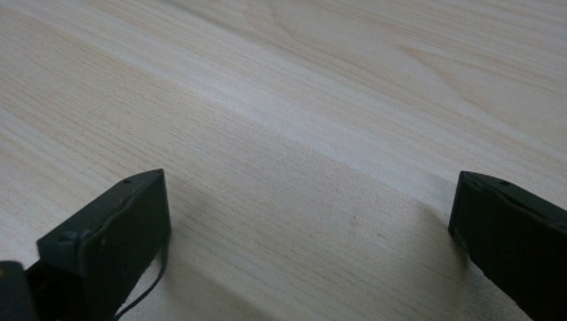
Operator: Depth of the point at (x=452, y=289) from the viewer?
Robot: roughly 89 mm
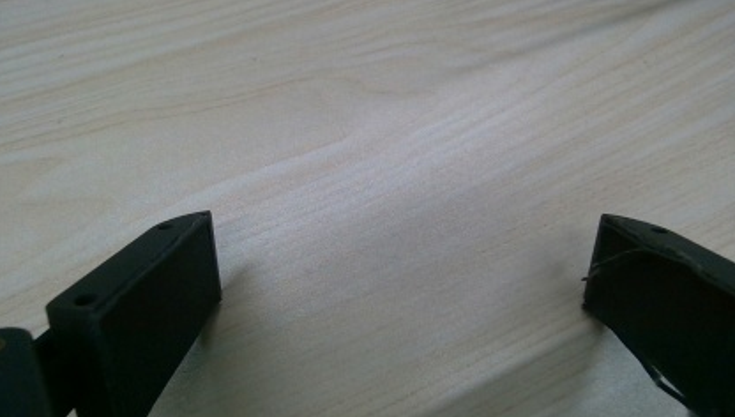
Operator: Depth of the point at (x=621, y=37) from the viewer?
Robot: roughly 145 mm
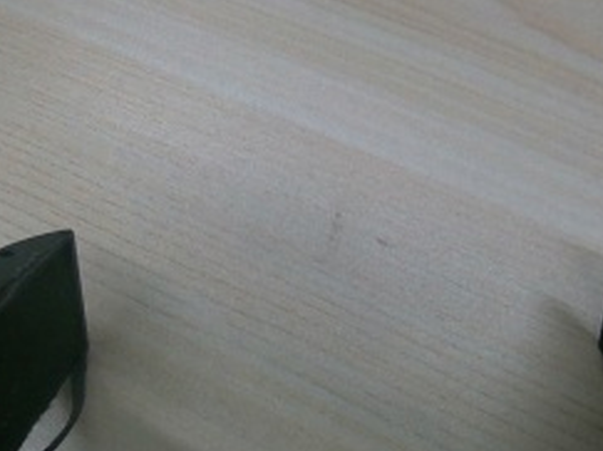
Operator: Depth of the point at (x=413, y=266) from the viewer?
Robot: roughly 106 mm
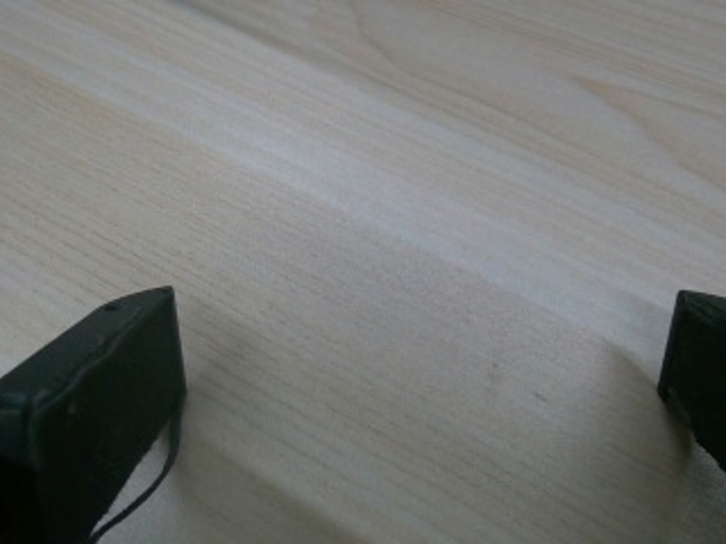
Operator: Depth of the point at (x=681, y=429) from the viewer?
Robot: roughly 93 mm
